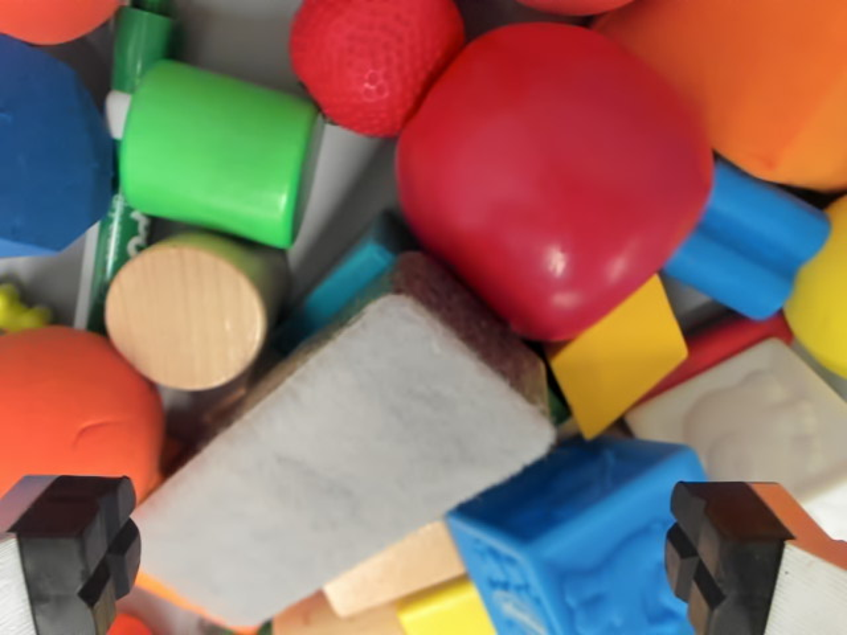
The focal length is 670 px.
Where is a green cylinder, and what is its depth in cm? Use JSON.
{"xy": [216, 148], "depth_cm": 17.6}
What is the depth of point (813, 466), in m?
0.184
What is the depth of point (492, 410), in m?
0.147
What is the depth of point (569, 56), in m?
0.155
